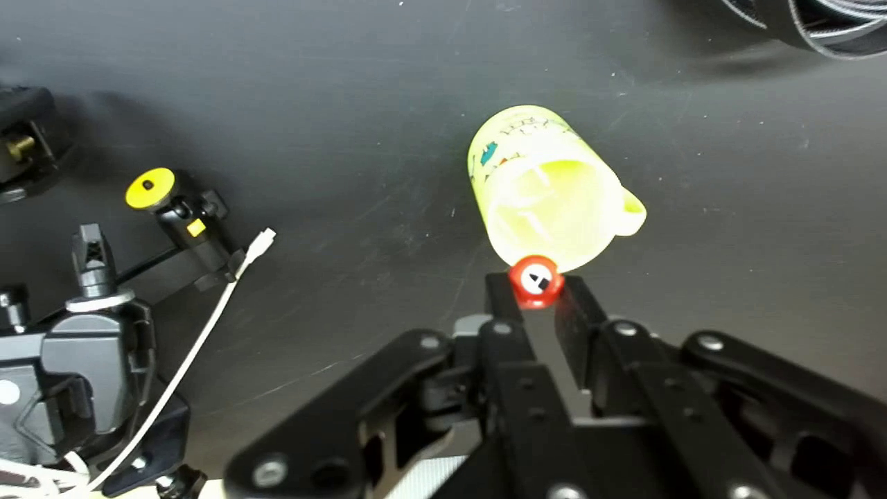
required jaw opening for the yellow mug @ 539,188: 8.2cm
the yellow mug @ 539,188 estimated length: 12.2cm
